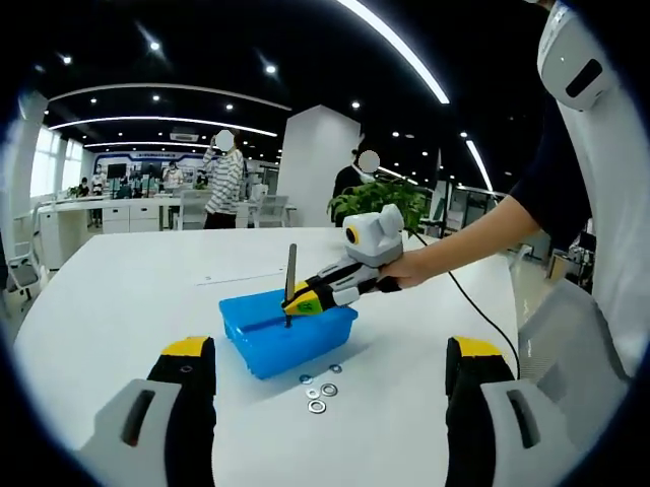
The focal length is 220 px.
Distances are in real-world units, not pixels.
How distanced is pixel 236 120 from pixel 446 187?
185.16 inches

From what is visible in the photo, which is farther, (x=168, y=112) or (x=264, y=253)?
(x=168, y=112)

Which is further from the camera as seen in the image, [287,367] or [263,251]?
[263,251]

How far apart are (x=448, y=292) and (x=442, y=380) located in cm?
38.6

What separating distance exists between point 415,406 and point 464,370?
7.22 inches

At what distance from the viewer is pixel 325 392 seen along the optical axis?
201 mm

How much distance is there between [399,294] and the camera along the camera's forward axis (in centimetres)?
50.8

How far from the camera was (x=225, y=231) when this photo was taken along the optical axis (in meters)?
0.933

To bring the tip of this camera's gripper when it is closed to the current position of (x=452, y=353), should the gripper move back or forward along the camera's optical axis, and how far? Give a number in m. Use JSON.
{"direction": "back", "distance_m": 0.032}

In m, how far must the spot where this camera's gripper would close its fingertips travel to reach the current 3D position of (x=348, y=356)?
0.185

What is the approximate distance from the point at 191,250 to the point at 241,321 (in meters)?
0.458

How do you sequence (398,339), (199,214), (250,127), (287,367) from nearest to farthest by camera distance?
(287,367)
(398,339)
(199,214)
(250,127)

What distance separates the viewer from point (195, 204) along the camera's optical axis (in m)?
2.050

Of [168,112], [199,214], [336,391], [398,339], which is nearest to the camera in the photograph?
[336,391]

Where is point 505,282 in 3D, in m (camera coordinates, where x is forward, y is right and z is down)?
(0.684, 0.761, 0.166)

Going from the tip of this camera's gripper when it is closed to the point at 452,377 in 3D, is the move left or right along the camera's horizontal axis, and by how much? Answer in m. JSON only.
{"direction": "right", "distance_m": 0.051}

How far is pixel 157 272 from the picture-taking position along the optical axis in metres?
0.397

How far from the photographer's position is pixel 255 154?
553.7 cm

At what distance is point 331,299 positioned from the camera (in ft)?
0.881

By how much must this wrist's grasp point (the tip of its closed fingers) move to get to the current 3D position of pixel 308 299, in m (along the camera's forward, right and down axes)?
(0.149, -0.030, 0.012)

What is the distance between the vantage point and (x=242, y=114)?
388.2cm

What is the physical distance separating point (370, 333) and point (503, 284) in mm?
729

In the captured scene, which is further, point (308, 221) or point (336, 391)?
point (308, 221)

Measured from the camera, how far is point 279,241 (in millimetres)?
888

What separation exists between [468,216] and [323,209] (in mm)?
3878

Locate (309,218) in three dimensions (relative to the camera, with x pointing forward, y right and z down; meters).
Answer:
(3.406, -0.320, -0.410)

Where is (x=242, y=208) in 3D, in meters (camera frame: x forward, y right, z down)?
(2.593, -1.127, -0.464)
